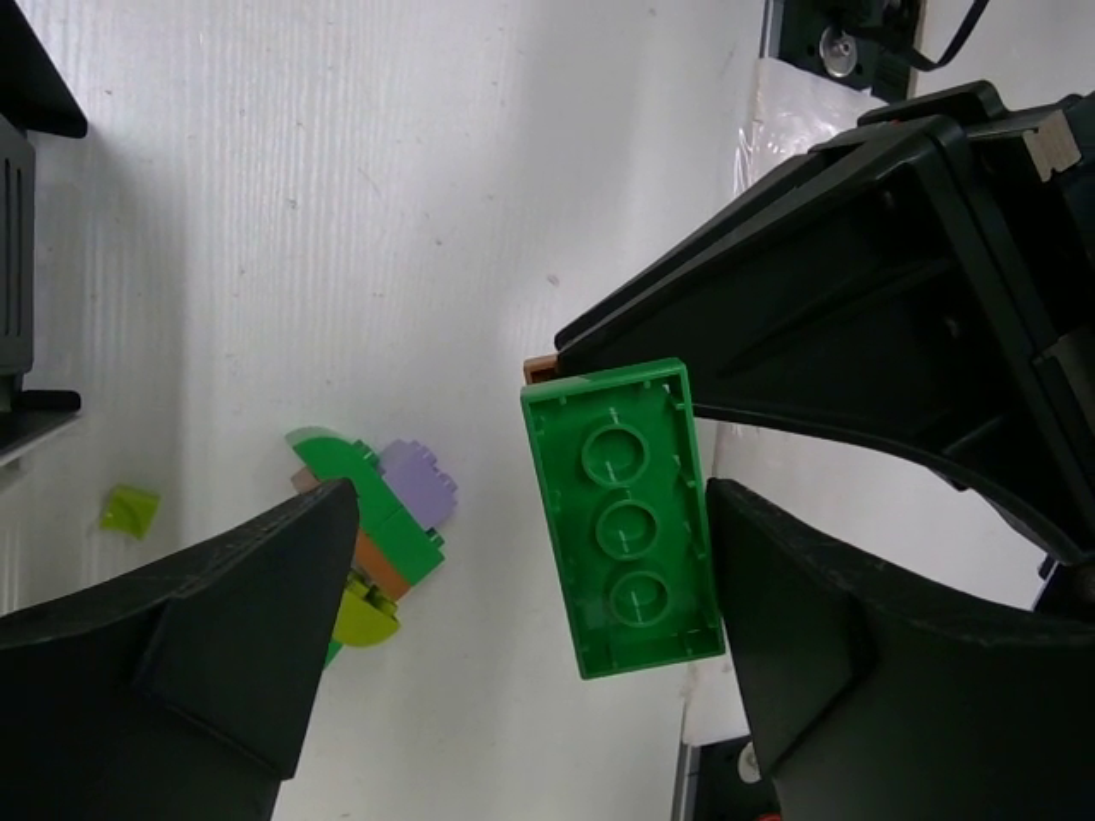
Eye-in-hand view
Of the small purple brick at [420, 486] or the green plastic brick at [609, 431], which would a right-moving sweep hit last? The green plastic brick.
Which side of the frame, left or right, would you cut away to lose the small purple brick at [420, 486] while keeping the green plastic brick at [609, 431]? Left.
